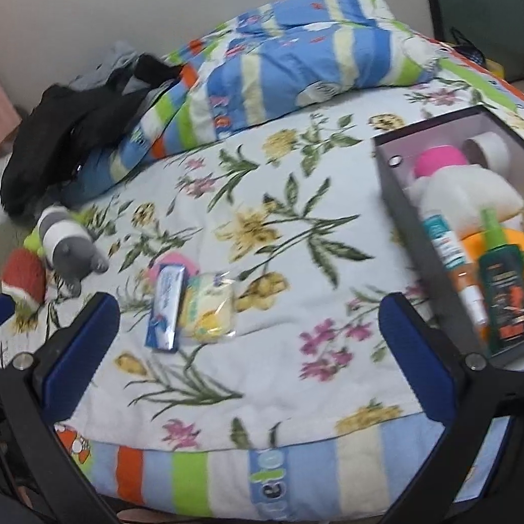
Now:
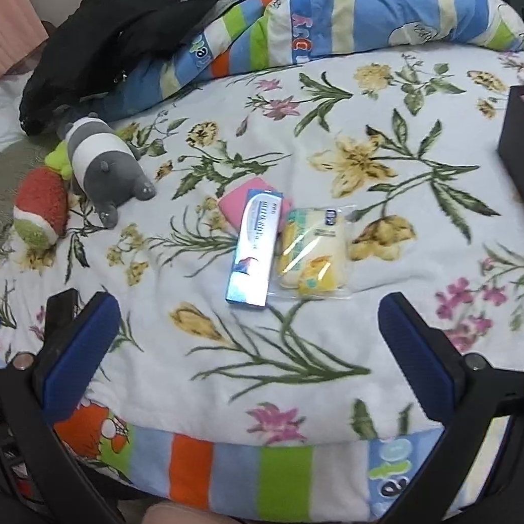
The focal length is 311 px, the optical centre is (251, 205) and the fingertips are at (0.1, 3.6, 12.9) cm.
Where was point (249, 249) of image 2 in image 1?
[160, 309]
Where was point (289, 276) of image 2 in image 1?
[188, 327]
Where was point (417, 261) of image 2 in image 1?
[288, 308]
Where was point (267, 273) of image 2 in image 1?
[173, 326]
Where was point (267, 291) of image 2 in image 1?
[174, 339]
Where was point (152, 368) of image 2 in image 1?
[103, 398]
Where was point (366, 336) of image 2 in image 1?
[243, 369]
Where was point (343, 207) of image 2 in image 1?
[233, 270]
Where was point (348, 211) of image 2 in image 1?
[236, 273]
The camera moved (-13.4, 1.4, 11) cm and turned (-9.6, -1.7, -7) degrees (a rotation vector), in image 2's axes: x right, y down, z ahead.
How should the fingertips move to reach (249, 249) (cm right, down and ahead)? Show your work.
Match in image 1: (160, 309)
Lens distortion: too large to triangulate
Estimated depth ≈ 34.4 cm
Right of the camera = (x - centre x) × depth / focal length = (249 - 251) × 34.4 / 311 = -0.2 cm
Down from the camera = (y - centre y) × depth / focal length = (249 - 205) × 34.4 / 311 = 4.9 cm
Offset = (right, down, depth) - fingertips = (-0.2, 4.9, 34.4) - (0.1, 3.6, 12.9) = (-0.3, 1.3, 21.5) cm
Between the fingers? no
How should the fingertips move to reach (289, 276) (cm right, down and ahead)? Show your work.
Match in image 1: (188, 327)
Lens distortion: too large to triangulate
Estimated depth ≈ 32.7 cm
Right of the camera ≈ 4.2 cm
Down from the camera ≈ 7.6 cm
Offset = (right, down, depth) - fingertips = (4.2, 7.6, 32.7) - (0.1, 3.6, 12.9) = (4.1, 4.0, 19.8) cm
Between the fingers? no
